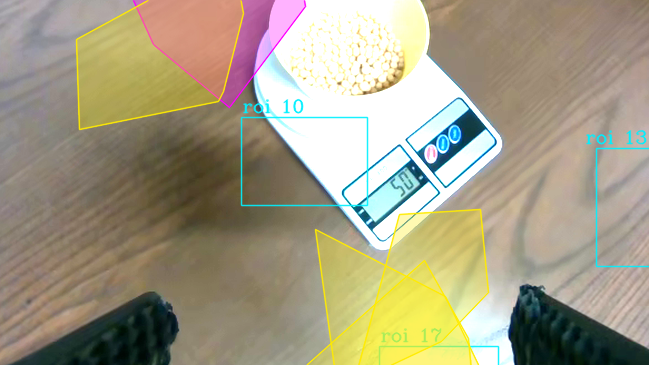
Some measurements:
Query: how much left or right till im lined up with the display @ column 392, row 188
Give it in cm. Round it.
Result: right 4 cm
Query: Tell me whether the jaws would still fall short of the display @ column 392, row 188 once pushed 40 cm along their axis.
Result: no
